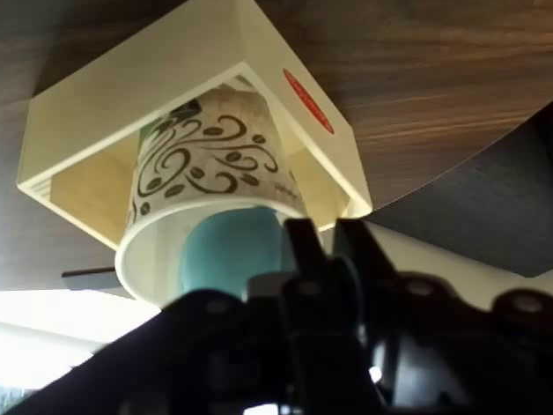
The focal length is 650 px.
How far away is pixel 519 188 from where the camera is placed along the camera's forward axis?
1304 millimetres

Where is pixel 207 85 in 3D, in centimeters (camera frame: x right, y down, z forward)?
(-2.9, -5.1, 26.8)

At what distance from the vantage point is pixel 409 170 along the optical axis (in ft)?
1.429

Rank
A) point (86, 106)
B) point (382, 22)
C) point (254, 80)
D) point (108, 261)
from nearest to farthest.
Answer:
point (254, 80) < point (86, 106) < point (382, 22) < point (108, 261)

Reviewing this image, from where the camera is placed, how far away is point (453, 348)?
0.104 meters

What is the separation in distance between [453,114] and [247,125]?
17.2 centimetres

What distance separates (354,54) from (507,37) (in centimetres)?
7.9

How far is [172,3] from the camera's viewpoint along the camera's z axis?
30.6 cm

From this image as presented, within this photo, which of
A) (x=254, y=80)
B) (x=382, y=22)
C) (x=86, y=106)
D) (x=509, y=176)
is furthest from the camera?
(x=509, y=176)

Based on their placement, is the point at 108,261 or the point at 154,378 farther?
the point at 108,261

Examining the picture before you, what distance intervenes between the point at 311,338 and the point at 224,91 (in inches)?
7.52

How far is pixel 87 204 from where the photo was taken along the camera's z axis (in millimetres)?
346

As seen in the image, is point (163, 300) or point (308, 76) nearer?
point (163, 300)

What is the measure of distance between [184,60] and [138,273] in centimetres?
9.6

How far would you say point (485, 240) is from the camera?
4.681 feet

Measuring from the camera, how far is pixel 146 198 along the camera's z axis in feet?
0.831

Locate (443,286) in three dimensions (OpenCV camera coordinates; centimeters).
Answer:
(3.2, 1.6, 13.3)

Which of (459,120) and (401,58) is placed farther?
(459,120)

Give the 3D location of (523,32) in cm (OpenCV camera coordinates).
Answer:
(12.7, -9.2, 35.0)

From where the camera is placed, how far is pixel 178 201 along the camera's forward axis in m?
0.243

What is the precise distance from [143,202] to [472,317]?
15.6 cm

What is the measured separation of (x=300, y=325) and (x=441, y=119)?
1.017 ft

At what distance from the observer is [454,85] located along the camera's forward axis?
1.234ft
